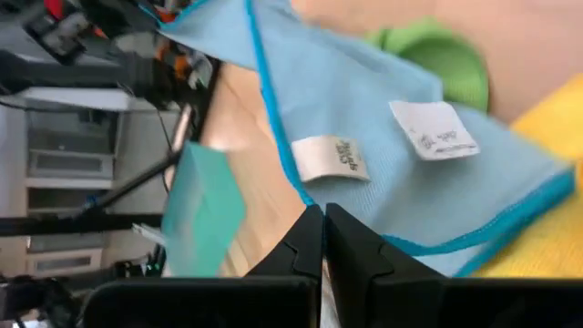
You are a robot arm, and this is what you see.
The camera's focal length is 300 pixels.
Which is farther away in this picture, pixel [58, 158] or pixel [340, 276]? Reply in plain English.
From the camera's viewpoint, the farther of pixel [58, 158] and pixel [340, 276] is pixel [58, 158].
Quick one: depth of pixel [59, 145]? Reply in plain English.
The image puts pixel [59, 145] at a depth of 192.4 inches.
If I'm looking through this camera, how far away is pixel [519, 106]? Reply in plain English.
From the viewpoint of this photo, pixel [519, 106] is 7.8 inches away.
Work out how far pixel [212, 118] is from the camera's viewpoint. Reply in plain English.
From the look of it, pixel [212, 118] is 25.6 inches from the camera.
Along the viewing direction, how far away is pixel [478, 205]? Reply in plain English.
From where the picture was taken, pixel [478, 205] is about 6.3 inches away.
For this image, determine the depth of pixel [21, 186]. Reply in plain English.
The range from the camera to pixel [21, 186] is 179.9 inches.
What's the spatial distance between pixel [21, 186] and pixel [340, 276]? Reply in plain English.
The distance separating pixel [21, 186] and pixel [340, 276] is roughly 244.1 inches.
